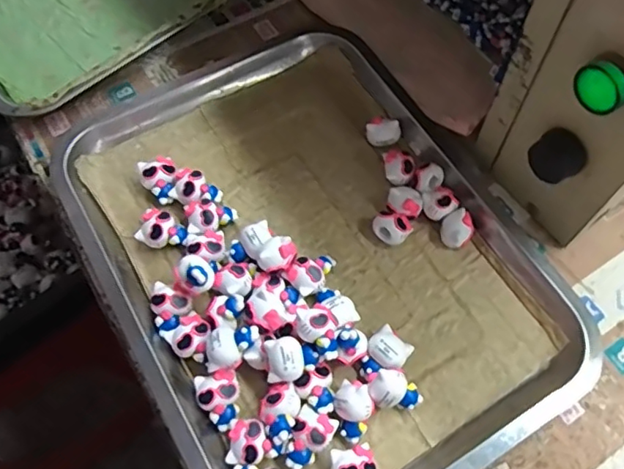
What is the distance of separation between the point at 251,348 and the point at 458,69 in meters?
0.28

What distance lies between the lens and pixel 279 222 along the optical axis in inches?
16.11

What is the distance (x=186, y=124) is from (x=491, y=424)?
0.31m

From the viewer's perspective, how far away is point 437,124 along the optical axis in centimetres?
43.4

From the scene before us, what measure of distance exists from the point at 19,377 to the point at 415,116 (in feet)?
1.66

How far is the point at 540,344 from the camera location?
36.5 centimetres

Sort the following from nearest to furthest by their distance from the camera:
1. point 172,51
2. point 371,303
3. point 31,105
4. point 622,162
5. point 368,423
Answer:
point 622,162 < point 368,423 < point 371,303 < point 31,105 < point 172,51

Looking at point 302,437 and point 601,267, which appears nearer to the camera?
point 302,437

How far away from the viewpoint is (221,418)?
0.34 metres

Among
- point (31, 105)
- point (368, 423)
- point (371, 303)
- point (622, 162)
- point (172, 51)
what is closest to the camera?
point (622, 162)

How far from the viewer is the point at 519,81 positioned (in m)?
0.35

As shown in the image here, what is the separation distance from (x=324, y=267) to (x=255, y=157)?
0.11 meters

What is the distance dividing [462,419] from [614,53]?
0.23 meters

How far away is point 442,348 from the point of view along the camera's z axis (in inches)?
14.40

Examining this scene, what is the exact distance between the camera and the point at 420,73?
457 mm

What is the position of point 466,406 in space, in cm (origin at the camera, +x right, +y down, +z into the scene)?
(9.9, 10.9, 35.0)

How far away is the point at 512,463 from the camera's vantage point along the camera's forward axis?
1.110ft

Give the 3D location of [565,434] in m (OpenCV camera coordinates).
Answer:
(0.160, 0.126, 0.345)

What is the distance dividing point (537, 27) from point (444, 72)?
0.471 feet

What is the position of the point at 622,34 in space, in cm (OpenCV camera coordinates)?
(15.4, -9.9, 27.1)

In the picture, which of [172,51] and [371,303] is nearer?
[371,303]

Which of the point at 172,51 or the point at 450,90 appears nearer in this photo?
the point at 450,90

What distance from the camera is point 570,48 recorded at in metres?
0.30
